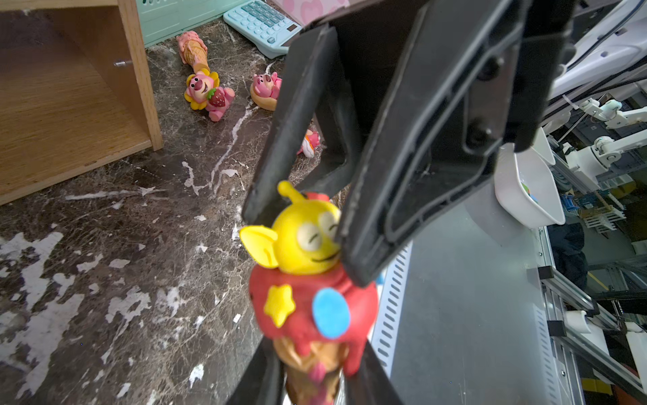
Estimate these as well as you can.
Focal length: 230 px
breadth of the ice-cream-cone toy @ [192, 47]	0.039 m
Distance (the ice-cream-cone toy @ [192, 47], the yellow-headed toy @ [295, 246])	0.385 m
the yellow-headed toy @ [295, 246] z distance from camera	0.062 m
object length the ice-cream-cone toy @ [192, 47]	0.060 m
